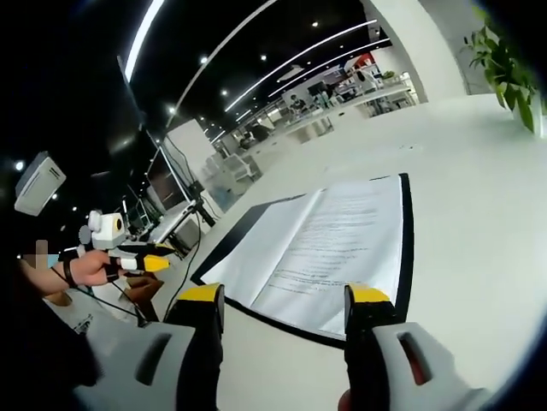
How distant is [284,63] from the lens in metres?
3.841

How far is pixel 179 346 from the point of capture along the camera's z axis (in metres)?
0.044

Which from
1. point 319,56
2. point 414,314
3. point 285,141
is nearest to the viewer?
point 414,314

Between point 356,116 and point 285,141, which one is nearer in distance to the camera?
point 356,116

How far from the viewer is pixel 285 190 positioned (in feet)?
1.902

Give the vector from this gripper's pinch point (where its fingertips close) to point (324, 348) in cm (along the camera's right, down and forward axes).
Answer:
(4.1, 8.2, 1.6)

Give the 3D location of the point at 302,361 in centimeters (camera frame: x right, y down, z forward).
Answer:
(2.4, 15.9, 13.9)

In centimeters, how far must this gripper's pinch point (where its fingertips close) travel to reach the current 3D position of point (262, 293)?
13.8

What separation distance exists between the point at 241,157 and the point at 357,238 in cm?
346.6

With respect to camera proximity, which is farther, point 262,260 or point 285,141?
point 285,141

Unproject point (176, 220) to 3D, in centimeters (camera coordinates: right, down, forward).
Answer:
(-36.3, 3.8, 55.8)

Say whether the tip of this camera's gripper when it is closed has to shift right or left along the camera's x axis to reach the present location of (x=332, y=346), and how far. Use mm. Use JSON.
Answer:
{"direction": "right", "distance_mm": 49}

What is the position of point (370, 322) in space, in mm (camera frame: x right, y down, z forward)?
(41, 52, 64)

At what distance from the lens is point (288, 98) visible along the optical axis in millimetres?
4726

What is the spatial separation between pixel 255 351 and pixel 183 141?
493.5 centimetres

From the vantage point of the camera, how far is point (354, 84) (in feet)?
11.609

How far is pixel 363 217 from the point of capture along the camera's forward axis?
26.5 centimetres

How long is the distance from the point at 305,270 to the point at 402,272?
0.430 ft

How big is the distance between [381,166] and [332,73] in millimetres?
5087

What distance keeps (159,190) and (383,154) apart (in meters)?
0.905

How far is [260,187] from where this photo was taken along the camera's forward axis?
782mm

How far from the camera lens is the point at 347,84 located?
3.758 meters

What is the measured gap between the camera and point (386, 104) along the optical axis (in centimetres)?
307.5

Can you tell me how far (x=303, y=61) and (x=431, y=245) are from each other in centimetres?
606.7

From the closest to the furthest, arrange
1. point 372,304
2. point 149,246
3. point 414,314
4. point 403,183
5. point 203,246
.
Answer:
point 372,304, point 414,314, point 403,183, point 149,246, point 203,246

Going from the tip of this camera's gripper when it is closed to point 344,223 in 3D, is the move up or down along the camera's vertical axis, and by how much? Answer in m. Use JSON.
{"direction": "up", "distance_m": 0.039}
